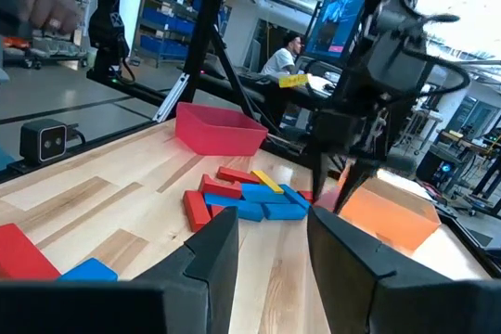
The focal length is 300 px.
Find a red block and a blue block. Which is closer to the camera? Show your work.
Red block: pixel (14, 258), depth ≈ 24.0 cm
Blue block: pixel (250, 209), depth ≈ 44.7 cm
Compare the depths: 24.0 < 44.7
Closer: red block
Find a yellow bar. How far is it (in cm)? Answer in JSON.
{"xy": [266, 180], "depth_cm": 56.6}
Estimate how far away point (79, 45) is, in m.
3.705
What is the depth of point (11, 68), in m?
2.951
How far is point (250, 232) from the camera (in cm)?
42.0
